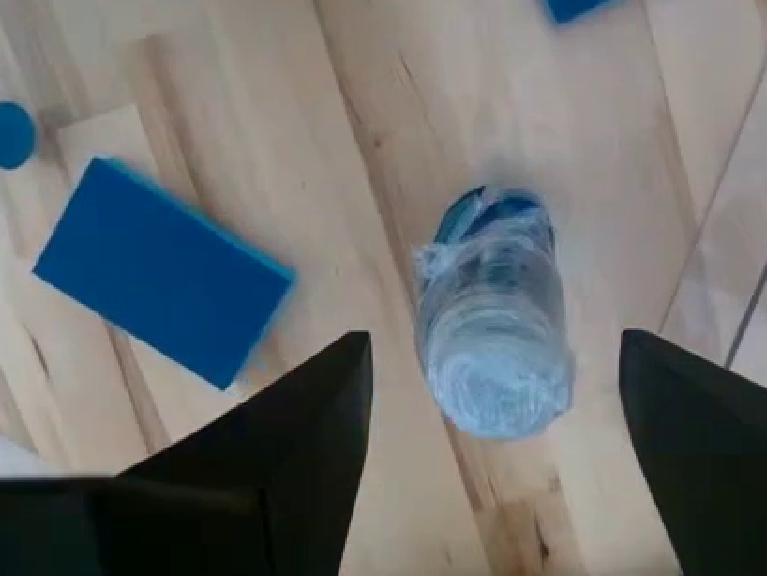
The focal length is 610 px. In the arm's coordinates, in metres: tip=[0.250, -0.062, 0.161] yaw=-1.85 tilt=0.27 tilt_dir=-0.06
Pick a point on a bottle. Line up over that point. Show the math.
Bottle: at (497, 361)
Going straight down, the gripper lands at: (500, 351)
Error right in the picture ≈ 0.000 m
Error up in the picture ≈ -0.002 m
Picture right, in the arm's axes = (cos(yaw), sin(yaw)) = (cos(-1.85), sin(-1.85)) = (-0.276, -0.961)
Picture up, in the arm's axes = (-sin(yaw), cos(yaw)) = (0.961, -0.276)
Move = error right × picture right + error up × picture up = 0.000 × (-0.276, -0.961) + (-0.002) × (0.961, -0.276) = (-0.002, 0.001) m
Goal = tip + move = (0.250, -0.062) + (-0.002, 0.001) = (0.248, -0.061) m
Distance to move = √((-0.002)² + 0.001²) = 0.002 m
Lined up already (within 0.02 m)? 0.002 < 0.02, so yes
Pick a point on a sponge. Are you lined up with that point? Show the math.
Sponge: at (137, 257)
Going straight down, the gripper lands at: (500, 351)
Error right in the picture ≈ -0.162 m
Error up in the picture ≈ 0.006 m
Picture right, in the arm's axes = (cos(yaw), sin(yaw)) = (cos(-1.85), sin(-1.85)) = (-0.276, -0.961)
Picture up, in the arm's axes = (-sin(yaw), cos(yaw)) = (0.961, -0.276)
Move = error right × picture right + error up × picture up = -0.162 × (-0.276, -0.961) + 0.006 × (0.961, -0.276) = (0.050, 0.154) m
Goal = tip + move = (0.250, -0.062) + (0.050, 0.154) = (0.300, 0.092) m
Distance to move = √(0.050² + 0.154²) = 0.162 m
Lined up (within 0.02 m)? 0.162 ≥ 0.02, so no
